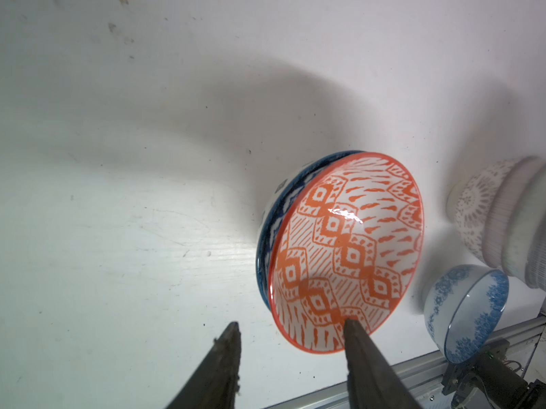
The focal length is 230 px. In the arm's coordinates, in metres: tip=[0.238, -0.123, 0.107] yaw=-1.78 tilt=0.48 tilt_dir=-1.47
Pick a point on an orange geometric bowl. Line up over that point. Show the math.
Orange geometric bowl: at (347, 248)
Where the gripper would land: (277, 297)
Gap right in the picture ≈ 0.081 m
Gap up in the picture ≈ -0.017 m (as if seen from straight overhead; perspective puts the point's pixel above the landing spot)
Picture right, in the arm's axes = (cos(yaw), sin(yaw)) = (cos(-1.78), sin(-1.78)) = (-0.208, -0.978)
Picture up, in the arm's axes = (-sin(yaw), cos(yaw)) = (0.978, -0.208)
Move = gap right * picture right + gap up * picture up = 0.081 * (-0.208, -0.978) + (-0.017) * (0.978, -0.208) = (-0.033, -0.076) m
Target = tip + move = (0.238, -0.123) + (-0.033, -0.076) = (0.205, -0.199) m
Length of the move = sqrt((-0.033)^2 + (-0.076)^2) = 0.083 m
Lined up before the move (within 0.02 m)? 0.083 >= 0.02, so no
